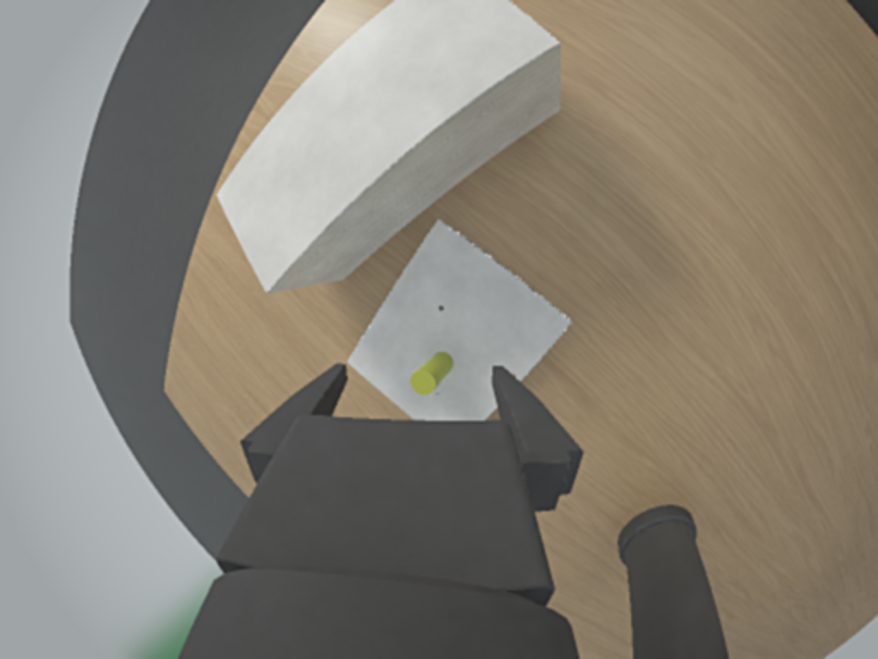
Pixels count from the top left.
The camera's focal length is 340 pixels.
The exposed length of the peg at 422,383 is 0.049 meters.
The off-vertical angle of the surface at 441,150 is 0 deg.
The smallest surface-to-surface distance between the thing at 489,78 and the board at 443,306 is 0.017 meters.
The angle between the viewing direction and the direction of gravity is 22 deg.
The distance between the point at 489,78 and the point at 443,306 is 0.184 meters.
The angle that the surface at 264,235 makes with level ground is 0 deg.
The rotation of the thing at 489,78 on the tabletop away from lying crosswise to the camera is 36 deg.
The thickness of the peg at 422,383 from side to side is 0.020 meters.
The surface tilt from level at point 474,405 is 0 deg.
